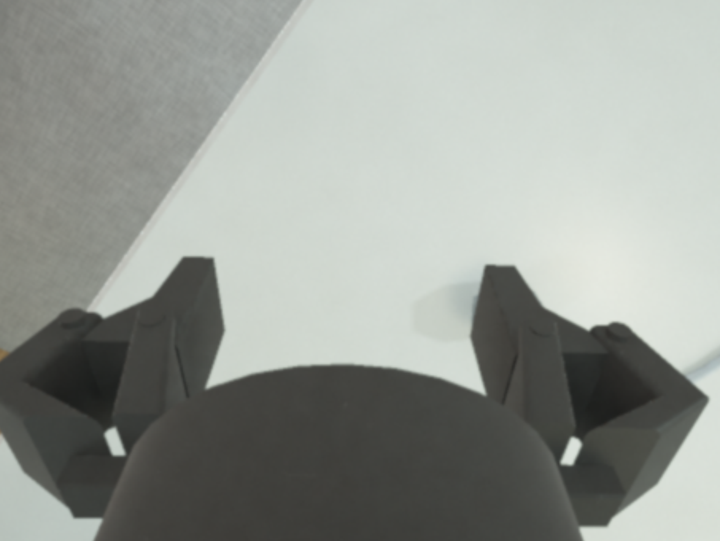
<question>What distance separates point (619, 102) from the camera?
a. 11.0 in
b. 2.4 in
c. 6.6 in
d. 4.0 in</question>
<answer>c.</answer>
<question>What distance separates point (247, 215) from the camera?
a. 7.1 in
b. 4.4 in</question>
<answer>a.</answer>
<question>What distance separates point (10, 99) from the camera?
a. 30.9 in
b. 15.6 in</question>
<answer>a.</answer>
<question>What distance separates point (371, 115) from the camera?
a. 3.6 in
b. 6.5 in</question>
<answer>b.</answer>
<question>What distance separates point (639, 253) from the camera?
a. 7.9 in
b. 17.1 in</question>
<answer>a.</answer>
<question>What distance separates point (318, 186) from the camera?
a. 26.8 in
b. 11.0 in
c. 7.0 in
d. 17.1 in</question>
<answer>c.</answer>
